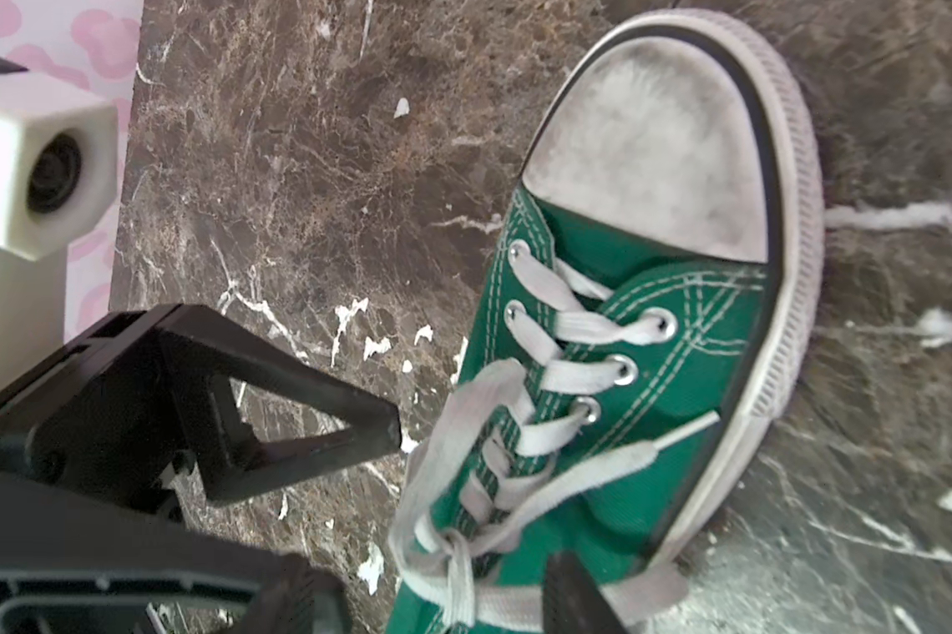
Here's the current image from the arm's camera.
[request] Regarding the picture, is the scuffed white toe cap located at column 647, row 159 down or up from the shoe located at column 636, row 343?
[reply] up
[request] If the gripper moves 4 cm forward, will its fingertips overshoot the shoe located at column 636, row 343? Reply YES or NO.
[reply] NO
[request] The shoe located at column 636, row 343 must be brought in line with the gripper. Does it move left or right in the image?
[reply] left
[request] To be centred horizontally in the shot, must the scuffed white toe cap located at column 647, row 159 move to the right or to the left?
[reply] left
